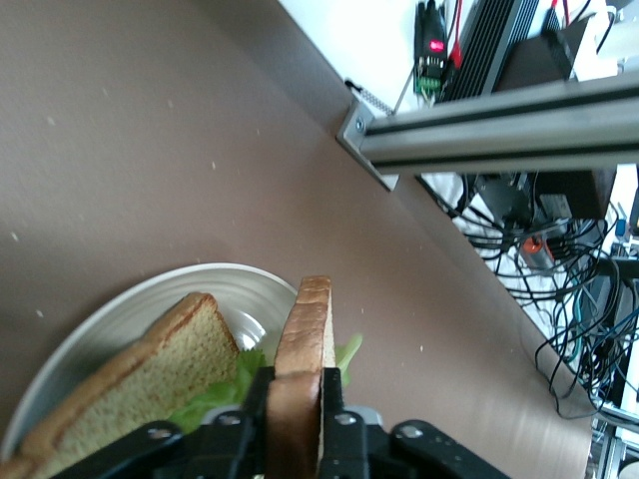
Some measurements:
1. Which way must you shift to be aligned with the toasted slice near [187, 351]: left or right? Answer in JSON.
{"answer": "left"}
2. How far does the arm still need to advance before the fingertips are even with the toasted slice near [187, 351] (centimetres)? Answer in JSON.
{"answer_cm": 5.7}
